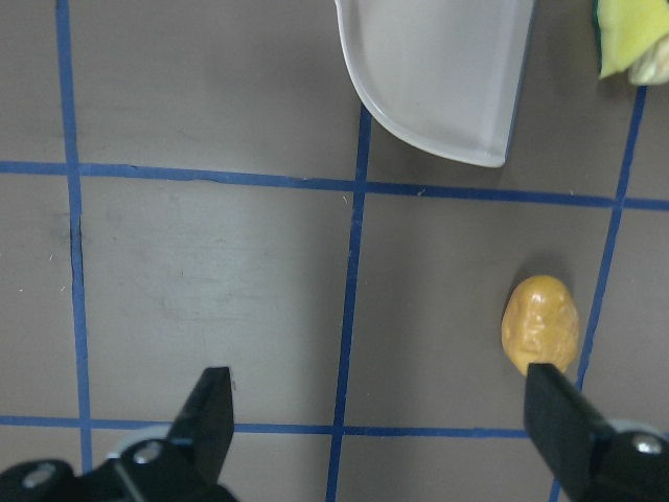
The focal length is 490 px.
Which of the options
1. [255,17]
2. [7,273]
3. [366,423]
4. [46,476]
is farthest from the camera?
[366,423]

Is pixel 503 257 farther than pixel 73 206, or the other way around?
pixel 503 257

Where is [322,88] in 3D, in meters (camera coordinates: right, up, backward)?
(-0.016, 0.132, -0.401)

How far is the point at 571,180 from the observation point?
0.438 m

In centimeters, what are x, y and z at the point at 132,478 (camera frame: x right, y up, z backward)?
(-3.8, -4.1, -8.8)

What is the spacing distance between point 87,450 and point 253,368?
0.179m

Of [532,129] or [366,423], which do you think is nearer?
[532,129]

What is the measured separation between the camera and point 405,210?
43.2 cm

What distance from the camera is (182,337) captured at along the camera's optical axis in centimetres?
44.4

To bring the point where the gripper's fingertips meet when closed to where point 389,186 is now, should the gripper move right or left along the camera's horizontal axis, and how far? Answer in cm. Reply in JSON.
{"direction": "right", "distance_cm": 2.9}

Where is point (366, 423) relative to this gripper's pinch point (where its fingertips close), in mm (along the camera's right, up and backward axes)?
(12, -132, -322)

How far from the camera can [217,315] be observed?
441 mm

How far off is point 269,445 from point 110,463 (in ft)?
1.356

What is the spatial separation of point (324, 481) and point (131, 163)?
0.355 meters

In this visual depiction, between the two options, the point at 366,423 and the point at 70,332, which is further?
the point at 366,423

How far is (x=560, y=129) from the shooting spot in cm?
42.6

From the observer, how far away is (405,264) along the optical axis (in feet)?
1.457

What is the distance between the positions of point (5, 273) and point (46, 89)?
0.160m

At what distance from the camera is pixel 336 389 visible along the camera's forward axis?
18.48 inches

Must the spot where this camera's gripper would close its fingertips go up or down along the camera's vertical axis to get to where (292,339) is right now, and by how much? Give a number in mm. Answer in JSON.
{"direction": "down", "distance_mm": 45}

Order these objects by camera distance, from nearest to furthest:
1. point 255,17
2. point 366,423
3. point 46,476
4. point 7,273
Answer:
point 46,476 < point 255,17 < point 7,273 < point 366,423

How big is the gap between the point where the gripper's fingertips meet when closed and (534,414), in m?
0.049

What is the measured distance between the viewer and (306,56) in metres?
0.394

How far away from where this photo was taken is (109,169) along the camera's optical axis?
40.3 cm

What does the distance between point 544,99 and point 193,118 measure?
29.6cm

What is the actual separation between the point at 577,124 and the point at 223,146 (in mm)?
306

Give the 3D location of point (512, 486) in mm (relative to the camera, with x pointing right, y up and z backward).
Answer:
(179, -250, -514)
